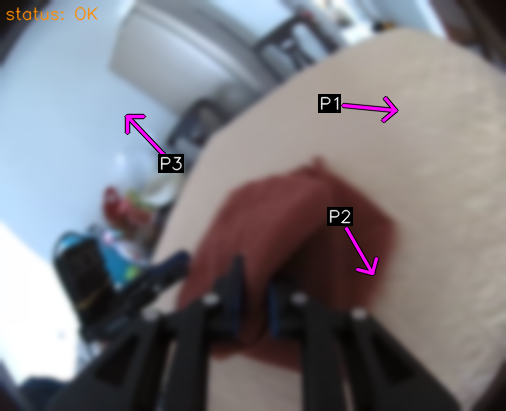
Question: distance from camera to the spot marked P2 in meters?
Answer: 0.117

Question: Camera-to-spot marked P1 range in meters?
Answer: 0.160

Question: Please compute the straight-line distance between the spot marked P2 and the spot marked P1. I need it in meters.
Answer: 0.190

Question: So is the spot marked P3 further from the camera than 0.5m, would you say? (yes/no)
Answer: Yes.

